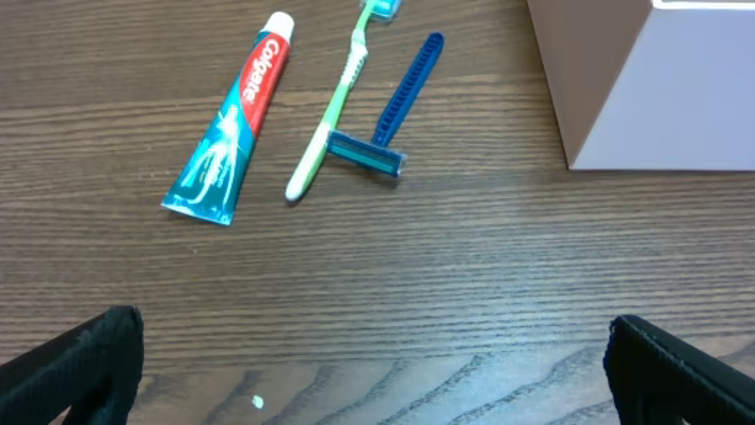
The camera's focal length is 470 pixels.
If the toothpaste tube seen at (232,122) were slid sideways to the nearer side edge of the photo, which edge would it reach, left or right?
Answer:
left
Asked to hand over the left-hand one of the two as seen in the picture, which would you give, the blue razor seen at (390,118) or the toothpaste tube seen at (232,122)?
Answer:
the toothpaste tube
